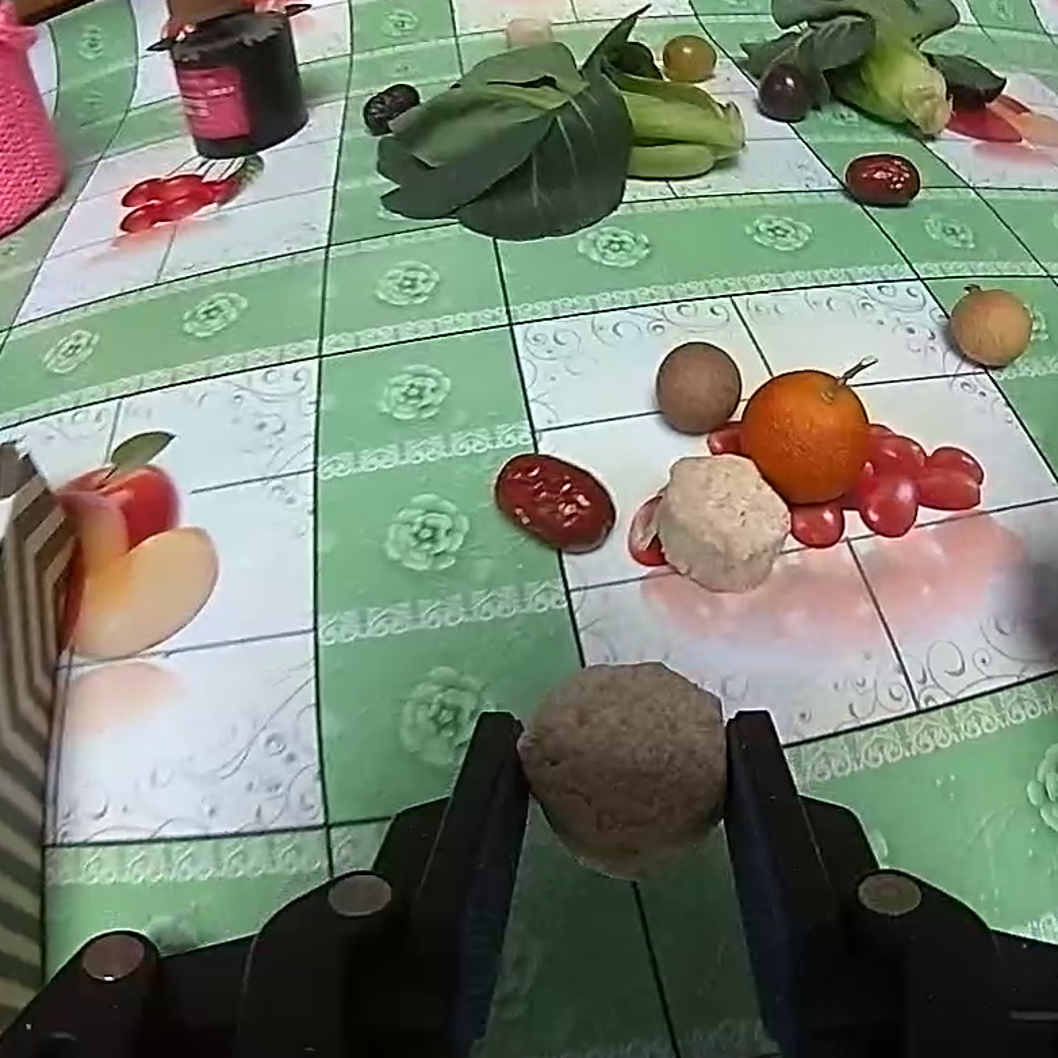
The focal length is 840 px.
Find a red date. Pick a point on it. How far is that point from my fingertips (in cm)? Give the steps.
Where the fingertips would meet: pixel (619, 738), depth: about 13.1 cm
Red date: pixel (555, 499), depth: about 18.5 cm
Ahead = object depth - fingertip depth = 18.5 - 13.1 = 5.4 cm
Right of the fingertips: about -1.4 cm
Down from the fingertips: about -3.9 cm
Distance = sqrt(ahead^2 + right^2 + down^2) = sqrt(5.4^2 + (-1.4)^2 + (-3.9)^2) = 6.8 cm
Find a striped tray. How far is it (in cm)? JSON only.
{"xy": [12, 660], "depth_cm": 14.4}
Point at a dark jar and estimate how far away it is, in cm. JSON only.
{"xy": [244, 81], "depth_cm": 29.6}
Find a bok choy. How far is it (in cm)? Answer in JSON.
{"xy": [899, 81], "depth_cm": 31.4}
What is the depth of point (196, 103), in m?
0.300
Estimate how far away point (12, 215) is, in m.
0.294
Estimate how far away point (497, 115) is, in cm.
28.0
